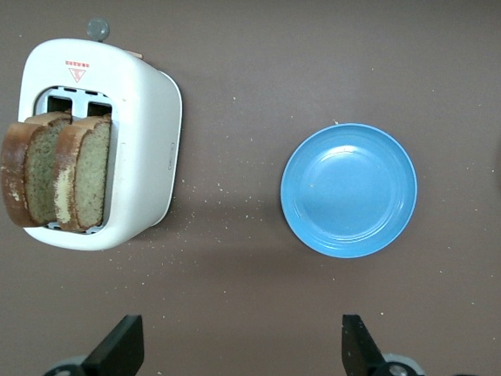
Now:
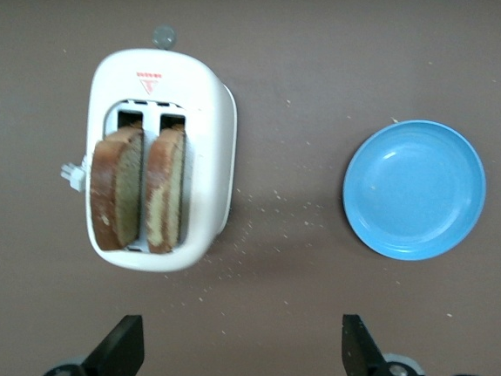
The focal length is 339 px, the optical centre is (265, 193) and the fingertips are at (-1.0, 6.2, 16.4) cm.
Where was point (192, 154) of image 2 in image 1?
[116, 141]
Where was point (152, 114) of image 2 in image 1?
[81, 101]
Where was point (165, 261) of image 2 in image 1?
[87, 240]
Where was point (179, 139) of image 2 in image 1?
[100, 126]
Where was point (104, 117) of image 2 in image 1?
[33, 101]
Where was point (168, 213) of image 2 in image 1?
[76, 193]
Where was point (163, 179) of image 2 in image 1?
[70, 161]
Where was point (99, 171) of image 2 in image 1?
[10, 150]
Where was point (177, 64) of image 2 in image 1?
[104, 55]
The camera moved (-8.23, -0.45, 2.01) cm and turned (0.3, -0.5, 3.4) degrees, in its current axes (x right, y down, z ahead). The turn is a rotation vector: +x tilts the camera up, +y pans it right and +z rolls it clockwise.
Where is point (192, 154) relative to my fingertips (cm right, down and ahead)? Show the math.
Same point in image 1: (116, 141)
Lens distortion: small
Without the rotation = (116, 141) rotated by (-0.3, 0.5, -3.4) degrees = (117, 152)
Parallax in x = 117 - 192 = -75 px
Pixels from centre = 117 - 265 = -148 px
Depth = (focal length * move right - pixels from centre * move ahead) / parallax = (339 * (-8.23) - (-148) * 2.01) / (-75) = (-2789.97 - (-297.48)) / (-75) = -2492.49 / (-75) = 33.2 cm
Right of the camera = (x - centre x) * depth / focal length = (192 - 265) * 33.2 / 339 = -7.1 cm
Down from the camera = (y - centre y) * depth / focal length = (154 - 193) * 33.2 / 339 = -3.8 cm
Offset = (right, down, depth) - fingertips = (-7.1, -3.8, 33.2) - (-1.0, 6.2, 16.4) = (-6.1, -10.0, 16.8) cm
Between the fingers? no
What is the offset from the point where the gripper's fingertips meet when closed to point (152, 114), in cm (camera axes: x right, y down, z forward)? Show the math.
Same point in image 1: (81, 101)
Lens distortion: small
Without the rotation = (81, 101) rotated by (-0.3, 0.5, -3.4) degrees = (80, 114)
Parallax in x = 80 - 152 = -72 px
Pixels from centre = 80 - 265 = -185 px
Depth = (focal length * move right - pixels from centre * move ahead) / parallax = (339 * (-8.23) - (-185) * 2.01) / (-72) = (-2789.97 - (-371.85)) / (-72) = -2418.12 / (-72) = 33.6 cm
Right of the camera = (x - centre x) * depth / focal length = (152 - 265) * 33.6 / 339 = -11.2 cm
Down from the camera = (y - centre y) * depth / focal length = (114 - 193) * 33.6 / 339 = -7.8 cm
Offset = (right, down, depth) - fingertips = (-11.2, -7.8, 33.6) - (-1.0, 6.2, 16.4) = (-10.2, -14.0, 17.2) cm
Between the fingers? no
